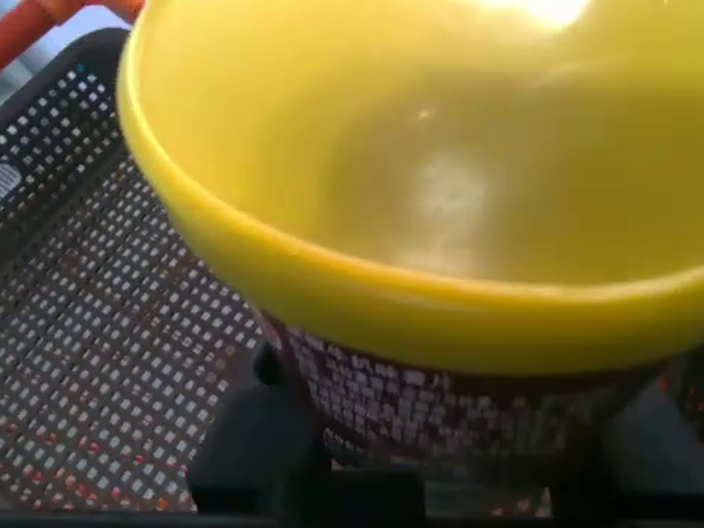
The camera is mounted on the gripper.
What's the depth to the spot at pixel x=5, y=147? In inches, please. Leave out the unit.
14.4
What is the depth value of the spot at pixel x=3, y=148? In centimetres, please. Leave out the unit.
36.6
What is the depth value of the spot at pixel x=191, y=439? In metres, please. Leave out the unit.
0.308
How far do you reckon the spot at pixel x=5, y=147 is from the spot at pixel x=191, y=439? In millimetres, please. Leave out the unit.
251
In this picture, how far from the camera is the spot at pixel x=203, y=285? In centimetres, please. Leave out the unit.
35.4
